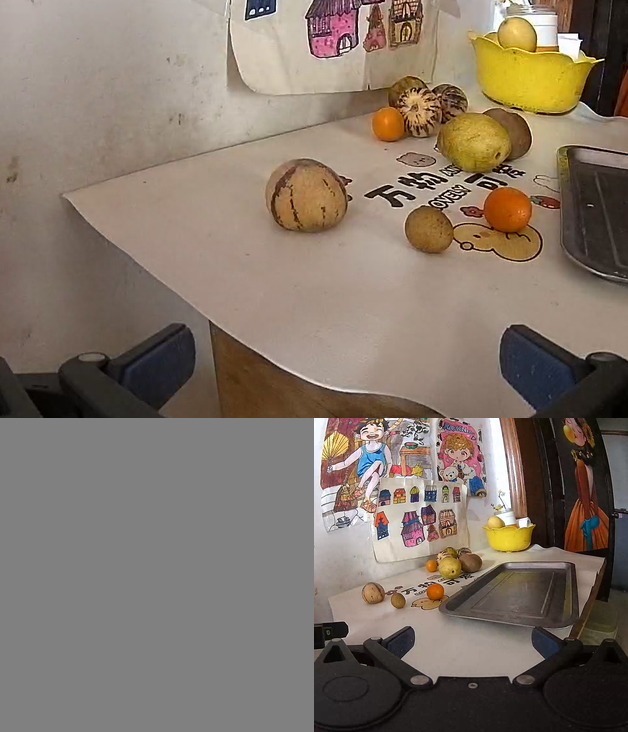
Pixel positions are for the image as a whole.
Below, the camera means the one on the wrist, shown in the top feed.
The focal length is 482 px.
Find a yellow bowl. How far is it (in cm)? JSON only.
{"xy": [533, 76], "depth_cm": 62.3}
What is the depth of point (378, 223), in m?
0.319
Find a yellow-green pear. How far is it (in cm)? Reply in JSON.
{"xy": [474, 143], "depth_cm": 39.4}
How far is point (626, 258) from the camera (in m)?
0.296
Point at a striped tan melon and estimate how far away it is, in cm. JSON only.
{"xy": [308, 194], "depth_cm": 28.2}
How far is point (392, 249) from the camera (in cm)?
29.0
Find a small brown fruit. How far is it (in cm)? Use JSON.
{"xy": [428, 228], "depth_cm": 27.9}
